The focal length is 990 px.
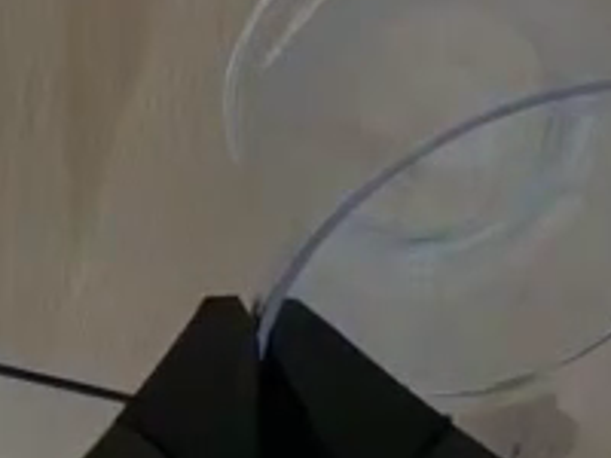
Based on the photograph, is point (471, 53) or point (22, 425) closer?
point (471, 53)

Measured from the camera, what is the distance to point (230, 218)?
212mm

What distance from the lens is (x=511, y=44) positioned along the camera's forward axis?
0.705 ft

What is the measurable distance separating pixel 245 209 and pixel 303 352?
12.3cm

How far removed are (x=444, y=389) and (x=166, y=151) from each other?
73mm

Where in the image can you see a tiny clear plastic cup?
(533,209)

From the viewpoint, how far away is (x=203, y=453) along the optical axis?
70 millimetres

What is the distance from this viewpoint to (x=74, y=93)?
0.193 meters

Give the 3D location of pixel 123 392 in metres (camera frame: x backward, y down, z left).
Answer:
(-0.217, 0.036, 0.041)

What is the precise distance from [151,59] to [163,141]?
17 mm

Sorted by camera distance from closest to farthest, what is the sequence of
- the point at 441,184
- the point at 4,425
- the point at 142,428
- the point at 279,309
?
the point at 142,428 → the point at 279,309 → the point at 441,184 → the point at 4,425

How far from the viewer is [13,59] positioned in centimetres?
18.6

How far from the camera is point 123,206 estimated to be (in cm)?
20.3

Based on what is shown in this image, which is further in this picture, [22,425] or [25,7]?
[22,425]

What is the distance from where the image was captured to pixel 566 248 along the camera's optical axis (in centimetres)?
17.6

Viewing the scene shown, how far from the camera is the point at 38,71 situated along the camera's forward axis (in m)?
0.189

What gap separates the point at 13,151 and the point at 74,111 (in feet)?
0.048

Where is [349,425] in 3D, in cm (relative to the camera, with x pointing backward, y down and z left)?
(-7.7, 1.5, -0.3)
